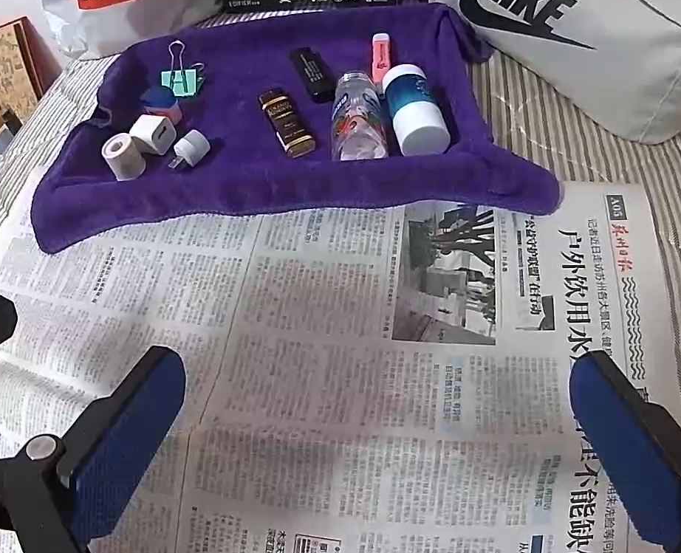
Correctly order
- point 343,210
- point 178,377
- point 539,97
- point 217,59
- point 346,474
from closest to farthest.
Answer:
point 178,377, point 346,474, point 343,210, point 539,97, point 217,59

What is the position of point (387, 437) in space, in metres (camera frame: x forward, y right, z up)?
(0.225, 0.023, -0.084)

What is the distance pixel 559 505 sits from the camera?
0.197m

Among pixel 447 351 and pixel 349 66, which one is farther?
pixel 349 66

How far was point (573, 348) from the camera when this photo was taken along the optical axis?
239 millimetres

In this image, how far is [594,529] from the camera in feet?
0.613

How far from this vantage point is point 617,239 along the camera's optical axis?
260mm

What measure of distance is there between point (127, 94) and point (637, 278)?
464 millimetres

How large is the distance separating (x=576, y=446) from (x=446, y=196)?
18.0cm

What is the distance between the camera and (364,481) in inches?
8.52

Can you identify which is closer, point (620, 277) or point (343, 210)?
point (620, 277)

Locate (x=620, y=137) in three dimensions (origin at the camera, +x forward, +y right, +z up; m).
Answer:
(0.312, 0.232, 0.111)

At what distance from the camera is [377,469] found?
0.218m

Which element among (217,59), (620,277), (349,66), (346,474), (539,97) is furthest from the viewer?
(217,59)

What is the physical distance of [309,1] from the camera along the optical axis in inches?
17.52

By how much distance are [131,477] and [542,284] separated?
248 millimetres

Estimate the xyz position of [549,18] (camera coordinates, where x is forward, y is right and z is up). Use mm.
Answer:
(287, 163, 201)

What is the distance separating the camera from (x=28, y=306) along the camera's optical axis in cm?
30.4

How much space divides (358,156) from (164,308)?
0.561 ft

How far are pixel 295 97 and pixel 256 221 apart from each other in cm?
12.7

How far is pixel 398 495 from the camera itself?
0.694 ft

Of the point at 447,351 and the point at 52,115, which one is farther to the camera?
the point at 52,115

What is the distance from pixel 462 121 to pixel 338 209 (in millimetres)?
107
